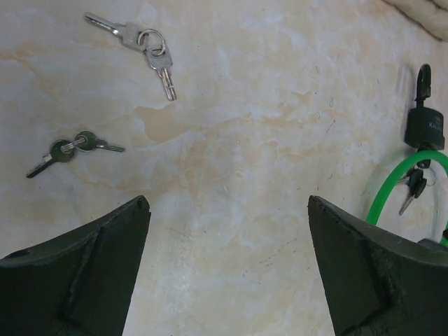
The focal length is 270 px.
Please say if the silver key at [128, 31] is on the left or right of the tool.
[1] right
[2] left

2

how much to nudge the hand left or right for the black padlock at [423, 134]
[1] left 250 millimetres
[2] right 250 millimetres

2

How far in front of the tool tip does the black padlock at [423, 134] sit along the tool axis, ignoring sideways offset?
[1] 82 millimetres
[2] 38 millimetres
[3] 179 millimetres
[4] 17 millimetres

3

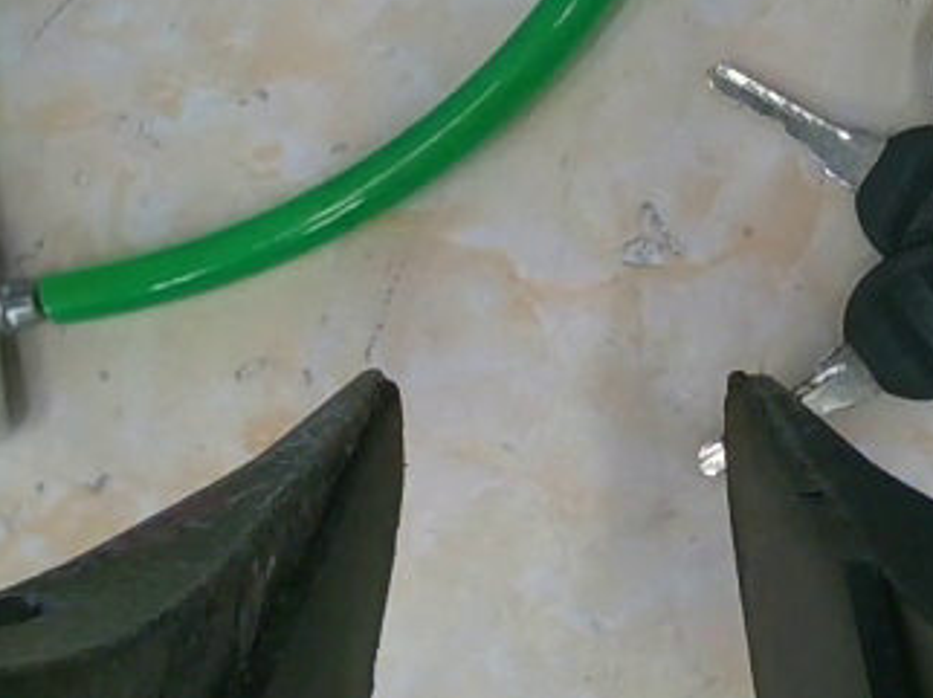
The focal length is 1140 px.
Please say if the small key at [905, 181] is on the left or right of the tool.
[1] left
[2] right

2

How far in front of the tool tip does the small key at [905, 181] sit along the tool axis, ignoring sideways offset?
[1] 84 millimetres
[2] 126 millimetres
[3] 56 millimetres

3

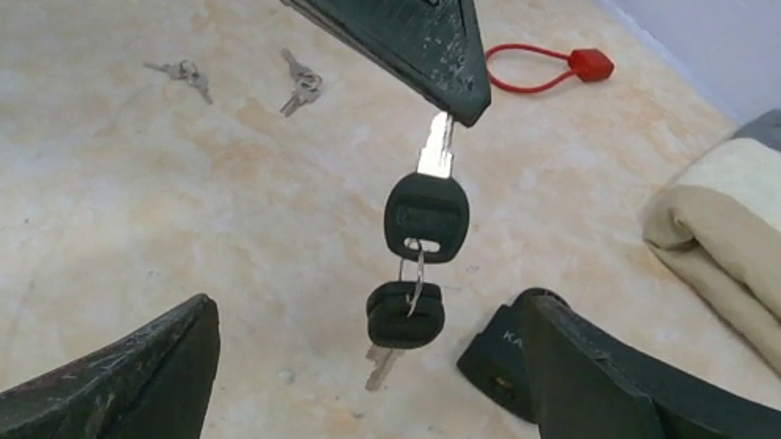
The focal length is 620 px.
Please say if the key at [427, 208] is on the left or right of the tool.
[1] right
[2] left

1

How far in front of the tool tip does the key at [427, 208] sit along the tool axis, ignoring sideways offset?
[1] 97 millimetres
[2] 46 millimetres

2

